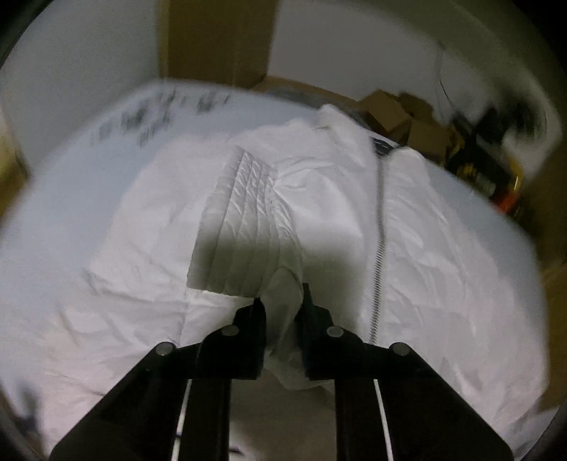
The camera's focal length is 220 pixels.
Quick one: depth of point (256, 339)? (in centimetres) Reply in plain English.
Along the camera's viewing axis, point (256, 339) is 7.4 centimetres out.
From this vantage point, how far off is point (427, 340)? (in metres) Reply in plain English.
In camera coordinates, point (427, 340) has a depth of 0.163 metres.
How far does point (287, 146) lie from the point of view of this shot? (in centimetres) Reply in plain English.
The estimated depth of point (287, 146) from the camera is 26.3 centimetres.
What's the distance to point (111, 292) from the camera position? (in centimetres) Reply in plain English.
Relative to the camera, point (111, 292) sits at a depth of 15.1 centimetres.
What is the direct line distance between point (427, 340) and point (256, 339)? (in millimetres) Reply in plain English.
The vector from point (427, 340) to point (256, 339) has a length of 191 millimetres.
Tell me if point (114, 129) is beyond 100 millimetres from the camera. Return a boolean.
true
